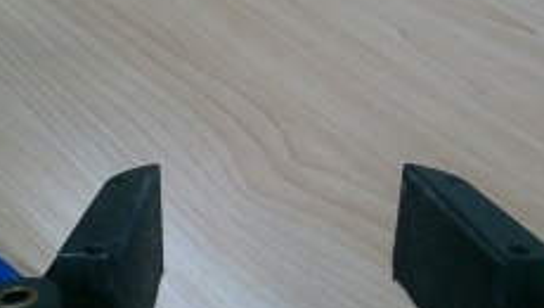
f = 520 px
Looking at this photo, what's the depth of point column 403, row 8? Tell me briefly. From the lens, point column 403, row 8 is about 30.4 centimetres away.
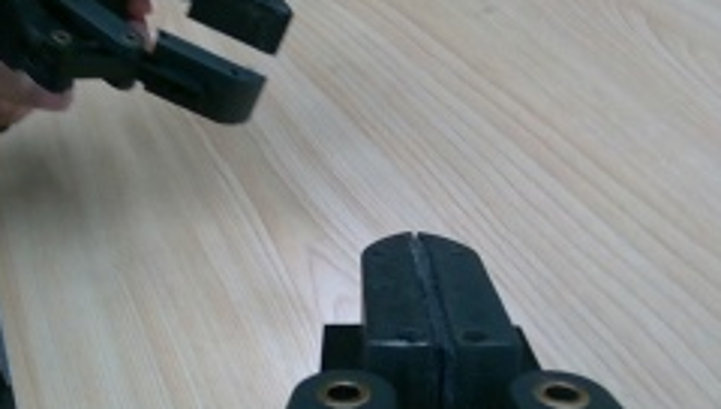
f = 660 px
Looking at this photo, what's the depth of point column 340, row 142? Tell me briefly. From the lens, point column 340, row 142 is about 32.5 centimetres away.
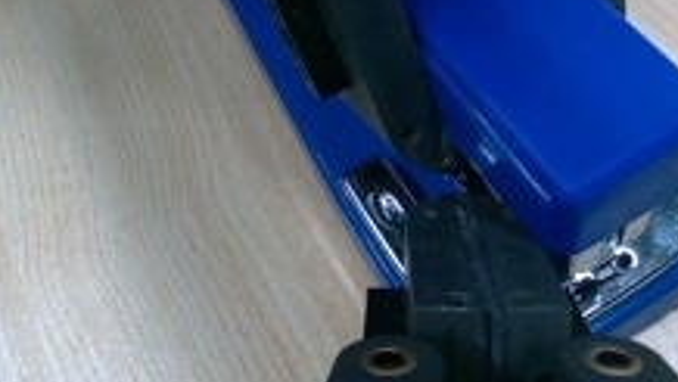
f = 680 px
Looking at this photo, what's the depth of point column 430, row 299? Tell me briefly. From the lens, point column 430, row 299 is about 6.7 centimetres away.
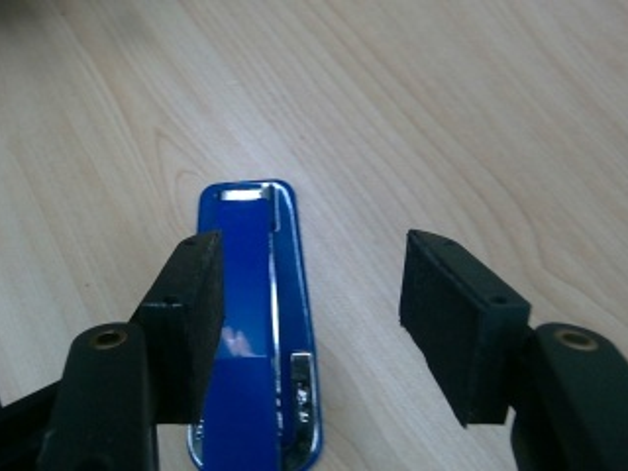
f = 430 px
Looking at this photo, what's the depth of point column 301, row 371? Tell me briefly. From the lens, point column 301, row 371 is about 18.1 centimetres away.
